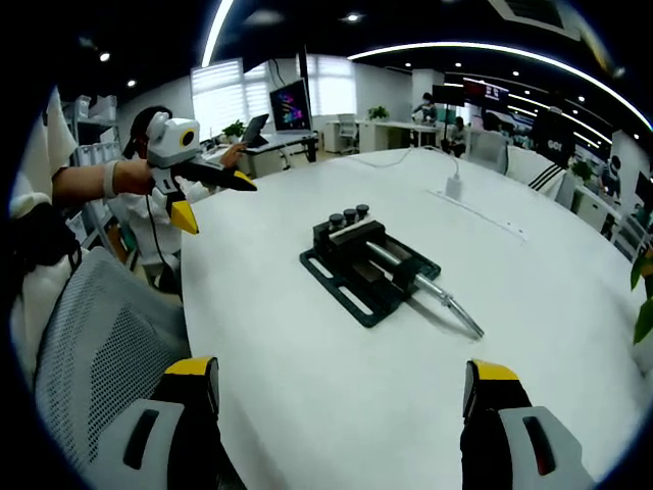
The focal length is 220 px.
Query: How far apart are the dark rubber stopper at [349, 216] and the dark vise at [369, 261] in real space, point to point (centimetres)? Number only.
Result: 6
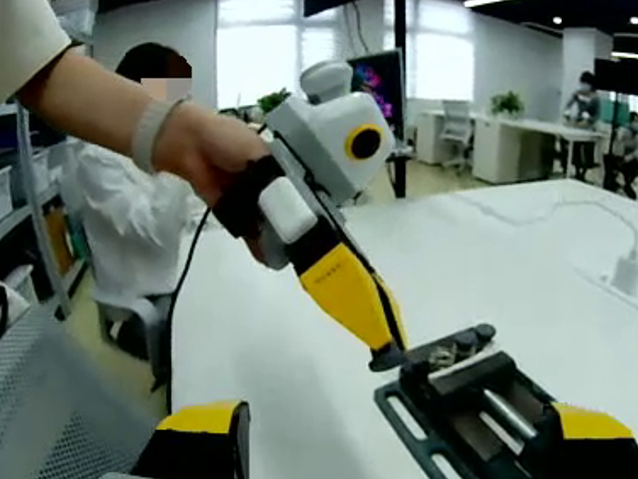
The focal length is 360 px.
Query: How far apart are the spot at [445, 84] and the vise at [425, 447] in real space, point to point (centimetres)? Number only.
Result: 541
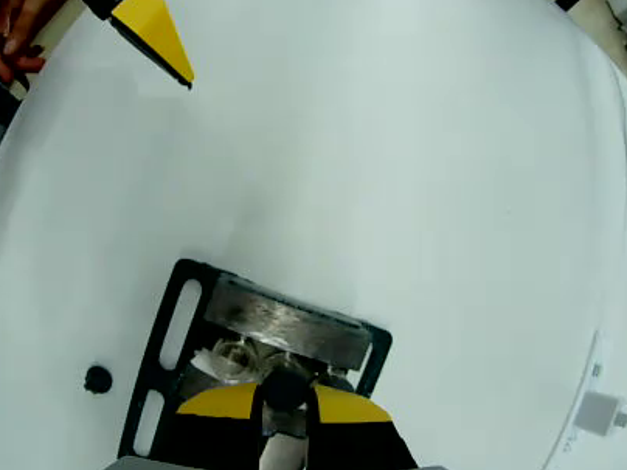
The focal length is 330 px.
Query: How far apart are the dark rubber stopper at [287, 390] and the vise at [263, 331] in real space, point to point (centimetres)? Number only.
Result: 3
